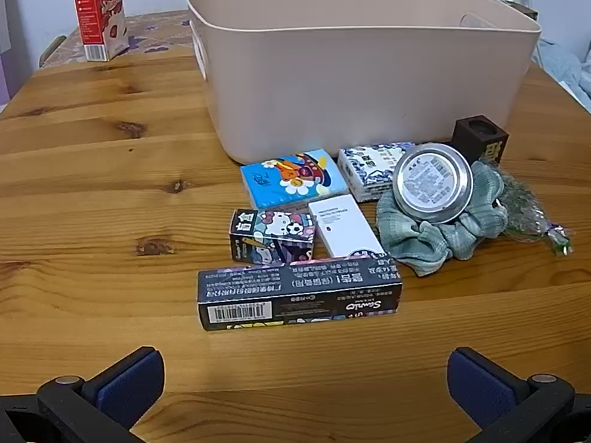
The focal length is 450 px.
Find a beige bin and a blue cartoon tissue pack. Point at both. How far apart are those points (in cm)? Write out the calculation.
Beige bin: pixel (324, 58), depth ≈ 27.5 cm
Blue cartoon tissue pack: pixel (288, 184), depth ≈ 30.4 cm
Gap in the image plane ≈ 8.5 cm
Depth gap = 30.4 - 27.5 = 2.9 cm
Straight-line distance = √(gap in the image plane² + depth gap²) = √(8.5² + 2.9²) = 9.0 cm
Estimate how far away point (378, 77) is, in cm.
29.9
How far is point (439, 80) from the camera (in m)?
0.315
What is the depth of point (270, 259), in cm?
27.8
